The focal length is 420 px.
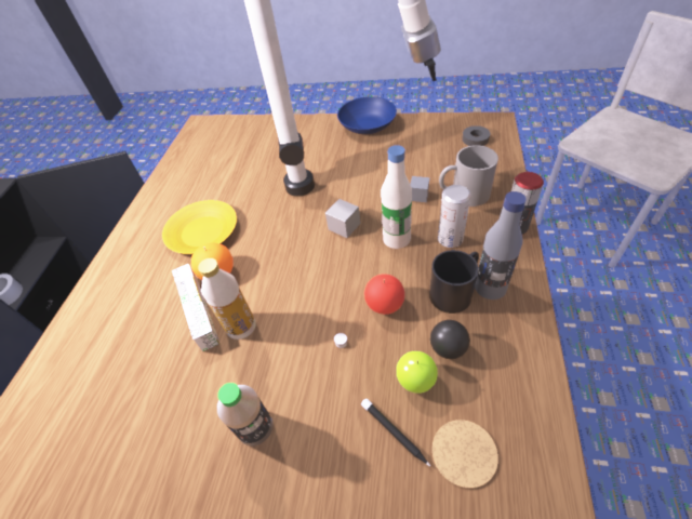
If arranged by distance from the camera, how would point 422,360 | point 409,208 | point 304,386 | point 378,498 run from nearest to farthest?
1. point 378,498
2. point 422,360
3. point 304,386
4. point 409,208

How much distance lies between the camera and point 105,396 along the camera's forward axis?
749mm

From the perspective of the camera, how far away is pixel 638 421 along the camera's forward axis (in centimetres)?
146.4

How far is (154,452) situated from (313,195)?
63.9 cm

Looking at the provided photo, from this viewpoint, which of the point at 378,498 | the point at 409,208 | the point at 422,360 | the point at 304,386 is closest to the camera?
the point at 378,498

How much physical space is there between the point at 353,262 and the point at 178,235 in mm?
424

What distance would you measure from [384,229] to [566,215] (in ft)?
5.27

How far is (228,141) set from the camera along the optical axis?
1.24m

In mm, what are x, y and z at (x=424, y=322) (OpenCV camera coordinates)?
(146, 118, 781)

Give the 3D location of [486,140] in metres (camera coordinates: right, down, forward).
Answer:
(0.364, -0.311, 1.092)

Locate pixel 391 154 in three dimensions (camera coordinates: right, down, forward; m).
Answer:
(0.081, -0.186, 0.742)

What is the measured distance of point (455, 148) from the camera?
110.7 cm

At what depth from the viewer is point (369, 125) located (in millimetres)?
1207

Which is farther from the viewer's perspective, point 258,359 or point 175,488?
point 258,359

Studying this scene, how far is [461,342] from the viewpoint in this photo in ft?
2.25

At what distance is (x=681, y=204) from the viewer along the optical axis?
208.2cm

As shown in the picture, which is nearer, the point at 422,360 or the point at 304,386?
the point at 422,360

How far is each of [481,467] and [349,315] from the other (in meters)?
0.34

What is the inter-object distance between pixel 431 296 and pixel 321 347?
0.23 meters

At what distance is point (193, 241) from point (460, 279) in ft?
1.98

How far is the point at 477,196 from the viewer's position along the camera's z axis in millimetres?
940

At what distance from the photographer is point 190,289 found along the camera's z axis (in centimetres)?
82.5
